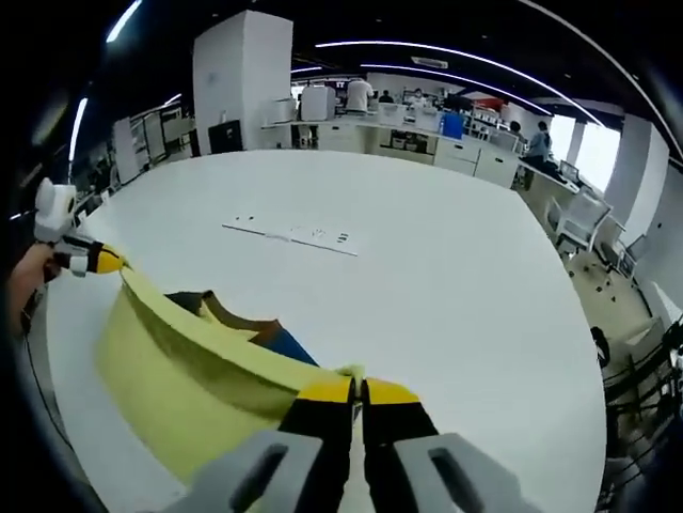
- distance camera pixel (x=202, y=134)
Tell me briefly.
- About 202 centimetres from the camera.
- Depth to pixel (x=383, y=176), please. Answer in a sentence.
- It's roughly 60 centimetres from the lens.
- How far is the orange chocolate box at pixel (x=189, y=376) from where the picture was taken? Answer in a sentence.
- There isn't an orange chocolate box in this view.
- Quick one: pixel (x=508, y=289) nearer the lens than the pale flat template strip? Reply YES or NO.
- YES
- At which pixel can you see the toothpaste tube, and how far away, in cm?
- I can't answer that: there isn't a toothpaste tube in the photo.
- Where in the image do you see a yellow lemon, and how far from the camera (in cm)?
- I don't see the yellow lemon anywhere in the frame.
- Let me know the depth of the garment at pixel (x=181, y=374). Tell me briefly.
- Estimated at 16 centimetres.
